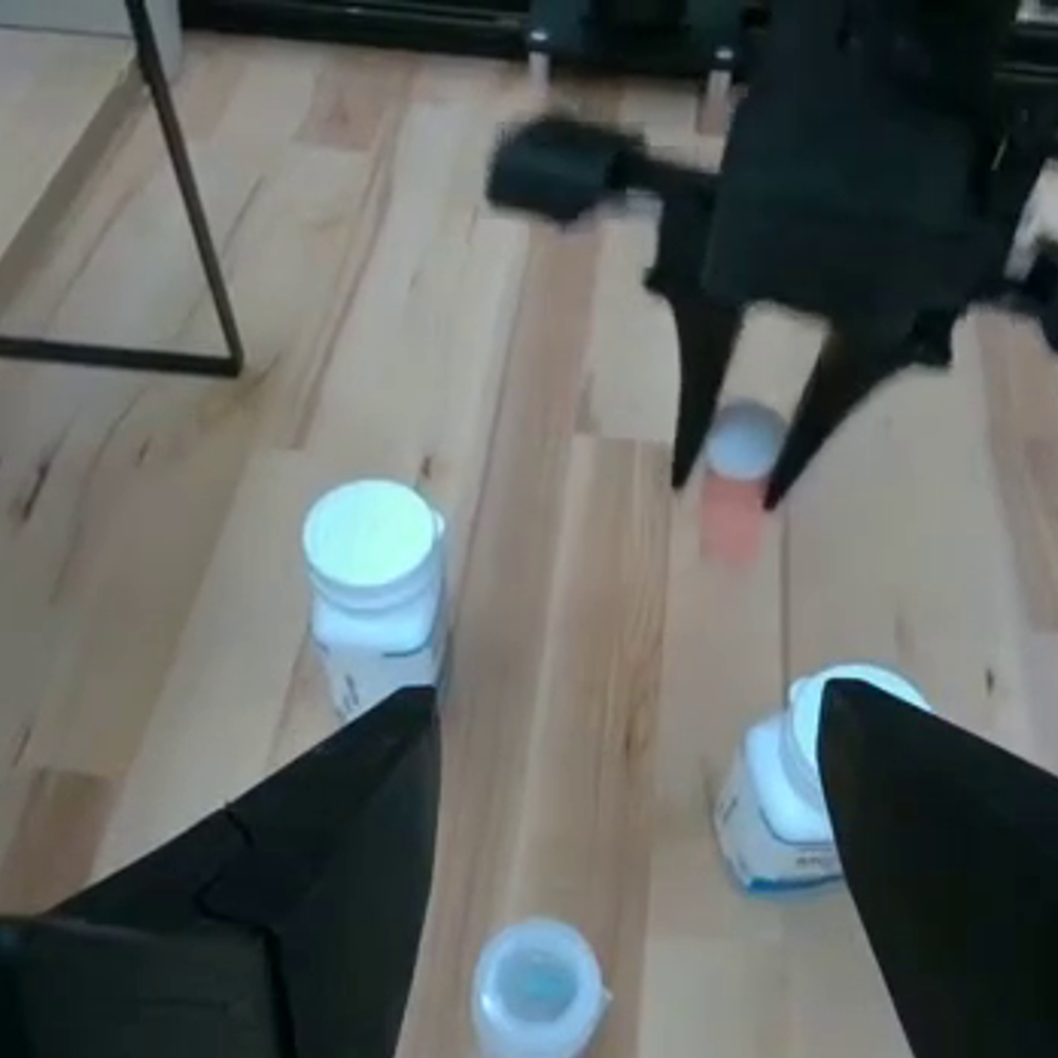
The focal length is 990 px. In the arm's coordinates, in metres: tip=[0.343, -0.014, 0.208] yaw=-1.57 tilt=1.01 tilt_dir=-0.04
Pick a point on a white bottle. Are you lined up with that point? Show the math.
White bottle: at (378, 551)
Spot straight below the gripper: (545, 1041)
Offset right in the image ≈ -0.050 m
Offset up in the image ≈ 0.122 m
Image right, in the arm's axes = (cos(yaw), sin(yaw)) = (cos(-1.57), sin(-1.57)) = (0.001, -1.000)
Image up, in the arm's axes = (-sin(yaw), cos(yaw)) = (1.000, 0.001)
Move = offset right × image right + offset up × image up = -0.050 × (0.001, -1.000) + 0.122 × (1.000, 0.001) = (0.122, 0.050) m
Target = tip + move = (0.343, -0.014) + (0.122, 0.050) = (0.465, 0.036) m
Distance to move = √(0.122² + 0.050²) = 0.132 m
Lined up (within 0.02 m)? 0.132 ≥ 0.02, so no
